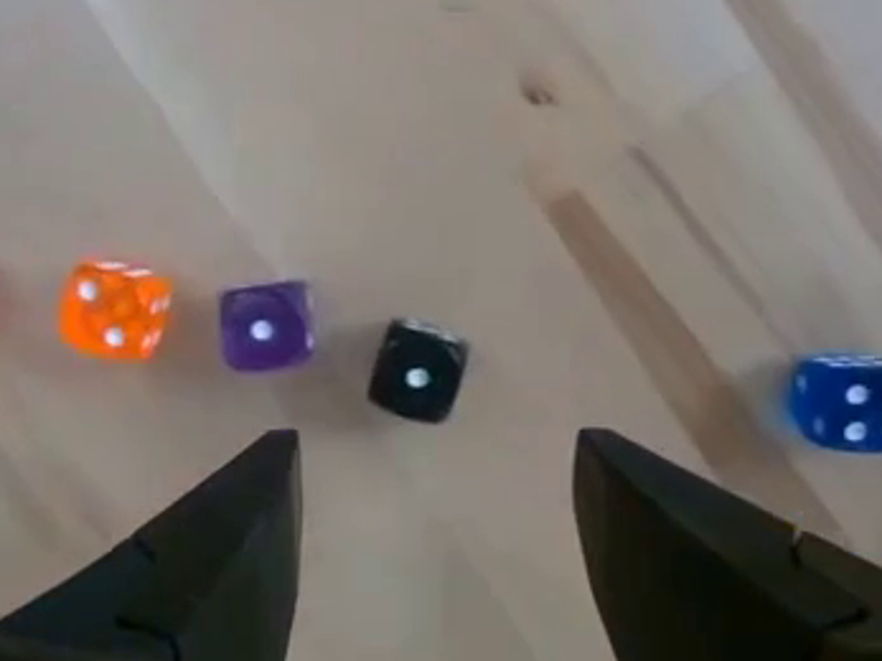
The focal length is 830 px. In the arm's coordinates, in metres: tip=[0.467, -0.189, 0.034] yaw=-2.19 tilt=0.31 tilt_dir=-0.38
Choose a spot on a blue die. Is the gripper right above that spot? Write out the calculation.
Blue die: pixel (852, 405)
Spot straight below the gripper: (451, 424)
Offset right in the picture ~ 0.063 m
Offset up in the picture ~ 0.004 m
Picture right, in the arm's axes = (cos(yaw), sin(yaw)) = (cos(-2.19), sin(-2.19)) = (-0.580, -0.814)
Picture up, in the arm's axes = (-sin(yaw), cos(yaw)) = (0.814, -0.580)
Move = offset right * picture right + offset up * picture up = 0.063 * (-0.580, -0.814) + 0.004 * (0.814, -0.580) = (-0.033, -0.054) m
New position = tip + move = (0.467, -0.189) + (-0.033, -0.054) = (0.434, -0.243) m
Distance to move = sqrt((-0.033)**2 + (-0.054)**2) = 0.063 m
Lined up (within 0.02 m)? 0.063 >= 0.02, so no
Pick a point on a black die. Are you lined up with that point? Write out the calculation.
Black die: pixel (418, 369)
Spot straight below the gripper: (451, 424)
Offset right in the picture ~ -0.006 m
Offset up in the picture ~ 0.010 m
Picture right, in the arm's axes = (cos(yaw), sin(yaw)) = (cos(-2.19), sin(-2.19)) = (-0.580, -0.814)
Picture up, in the arm's axes = (-sin(yaw), cos(yaw)) = (0.814, -0.580)
Move = offset right * picture right + offset up * picture up = -0.006 * (-0.580, -0.814) + 0.010 * (0.814, -0.580) = (0.012, -0.001) m
New position = tip + move = (0.467, -0.189) + (0.012, -0.001) = (0.479, -0.190) m
Distance to move = sqrt(0.012**2 + (-0.001)**2) = 0.012 m
Lined up (within 0.02 m)? 0.012 < 0.02, so yes
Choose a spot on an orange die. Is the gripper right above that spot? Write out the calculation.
Orange die: pixel (115, 311)
Spot straight below the gripper: (451, 424)
Offset right in the picture ~ -0.054 m
Offset up in the picture ~ 0.018 m
Picture right, in the arm's axes = (cos(yaw), sin(yaw)) = (cos(-2.19), sin(-2.19)) = (-0.580, -0.814)
Picture up, in the arm's axes = (-sin(yaw), cos(yaw)) = (0.814, -0.580)
Move = offset right * picture right + offset up * picture up = -0.054 * (-0.580, -0.814) + 0.018 * (0.814, -0.580) = (0.046, 0.034) m
New position = tip + move = (0.467, -0.189) + (0.046, 0.034) = (0.513, -0.155) m
Distance to move = sqrt(0.046**2 + 0.034**2) = 0.057 m
Lined up (within 0.02 m)? 0.057 >= 0.02, so no
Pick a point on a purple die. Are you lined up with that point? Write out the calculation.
Purple die: pixel (263, 329)
Spot straight below the gripper: (451, 424)
Offset right in the picture ~ -0.030 m
Offset up in the picture ~ 0.015 m
Picture right, in the arm's axes = (cos(yaw), sin(yaw)) = (cos(-2.19), sin(-2.19)) = (-0.580, -0.814)
Picture up, in the arm's axes = (-sin(yaw), cos(yaw)) = (0.814, -0.580)
Move = offset right * picture right + offset up * picture up = -0.030 * (-0.580, -0.814) + 0.015 * (0.814, -0.580) = (0.030, 0.016) m
New position = tip + move = (0.467, -0.189) + (0.030, 0.016) = (0.497, -0.173) m
Distance to move = sqrt(0.030**2 + 0.016**2) = 0.034 m
Lined up (within 0.02 m)? 0.034 >= 0.02, so no
